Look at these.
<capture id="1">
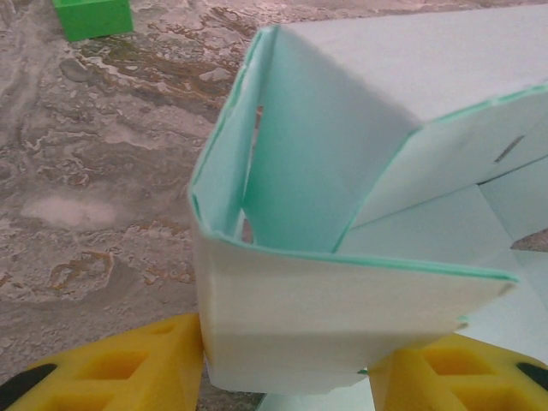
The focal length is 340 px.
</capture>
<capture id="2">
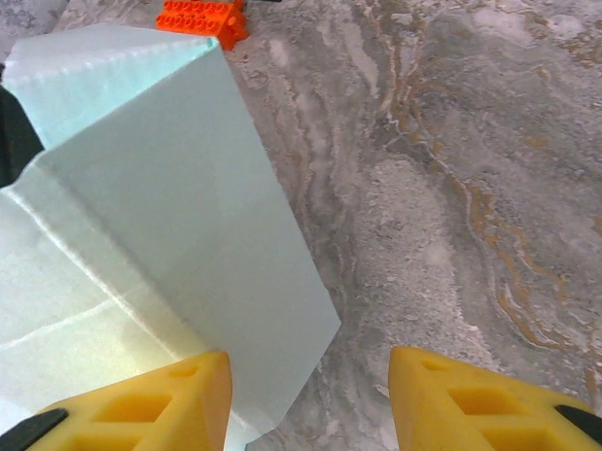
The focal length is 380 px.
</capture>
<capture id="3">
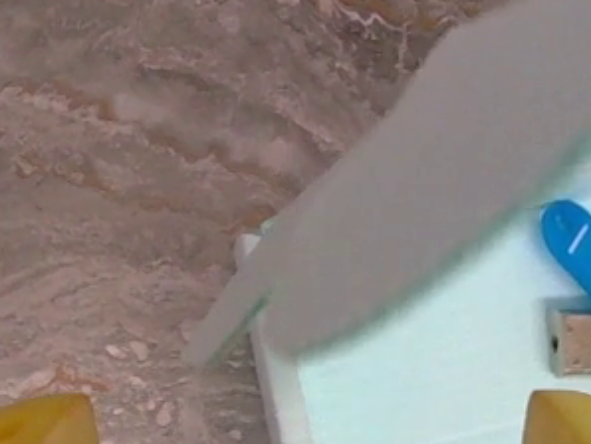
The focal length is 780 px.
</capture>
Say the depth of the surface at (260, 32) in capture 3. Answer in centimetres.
Estimated at 21.9 centimetres.
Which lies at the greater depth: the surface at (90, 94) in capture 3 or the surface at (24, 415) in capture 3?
The surface at (90, 94) in capture 3 sits farther back.
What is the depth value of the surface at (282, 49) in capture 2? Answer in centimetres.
29.5 centimetres.
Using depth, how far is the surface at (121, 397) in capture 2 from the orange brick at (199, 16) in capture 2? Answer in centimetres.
33.8 centimetres or so.
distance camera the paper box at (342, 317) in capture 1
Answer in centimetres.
6.1 centimetres.
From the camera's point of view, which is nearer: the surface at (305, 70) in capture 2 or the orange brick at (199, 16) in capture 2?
That's the surface at (305, 70) in capture 2.
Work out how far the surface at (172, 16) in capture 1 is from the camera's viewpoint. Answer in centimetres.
18.5 centimetres, roughly.
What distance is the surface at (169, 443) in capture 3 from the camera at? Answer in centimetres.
It's 19.6 centimetres away.
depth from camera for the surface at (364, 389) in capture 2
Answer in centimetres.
Its depth is about 19.7 centimetres.
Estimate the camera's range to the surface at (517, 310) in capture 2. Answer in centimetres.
About 17.2 centimetres.
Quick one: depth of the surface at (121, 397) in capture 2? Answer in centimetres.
The surface at (121, 397) in capture 2 sits about 7.1 centimetres away.
